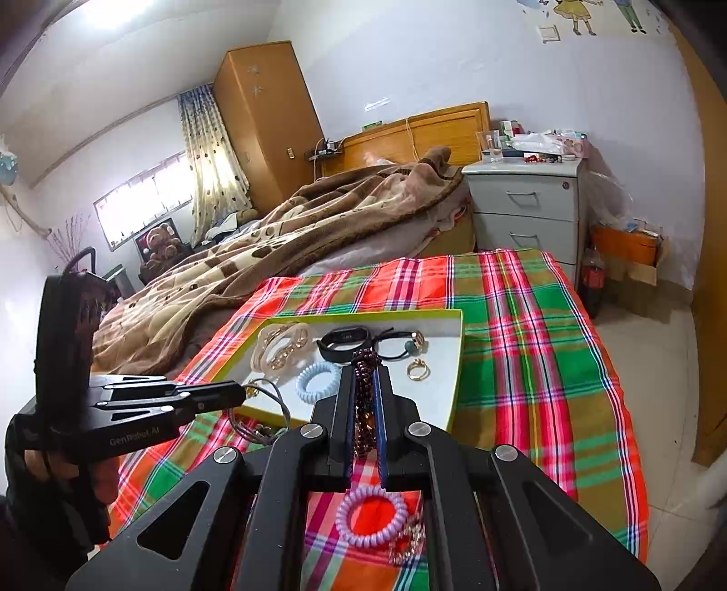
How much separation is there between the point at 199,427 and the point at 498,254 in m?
0.51

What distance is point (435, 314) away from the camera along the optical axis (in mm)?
298

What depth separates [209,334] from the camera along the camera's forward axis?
0.61m

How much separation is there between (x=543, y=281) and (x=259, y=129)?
217.4cm

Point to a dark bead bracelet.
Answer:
(363, 386)

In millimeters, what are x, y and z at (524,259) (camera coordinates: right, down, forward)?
(257, -73, 386)

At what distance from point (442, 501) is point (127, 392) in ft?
0.71

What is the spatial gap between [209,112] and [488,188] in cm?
265.9

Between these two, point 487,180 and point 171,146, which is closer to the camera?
point 487,180

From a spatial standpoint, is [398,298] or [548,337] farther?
[398,298]

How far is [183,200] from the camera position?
2173 mm

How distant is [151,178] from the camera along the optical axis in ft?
6.29

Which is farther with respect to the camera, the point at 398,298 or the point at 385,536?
the point at 398,298

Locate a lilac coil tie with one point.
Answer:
[372, 516]

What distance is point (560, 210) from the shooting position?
0.66m

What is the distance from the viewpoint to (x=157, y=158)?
74.05 inches

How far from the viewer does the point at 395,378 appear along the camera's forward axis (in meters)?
0.28

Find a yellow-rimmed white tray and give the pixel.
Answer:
[456,363]

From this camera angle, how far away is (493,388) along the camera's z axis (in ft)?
0.74

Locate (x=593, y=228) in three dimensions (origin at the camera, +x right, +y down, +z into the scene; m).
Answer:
(0.864, -0.285, 0.746)
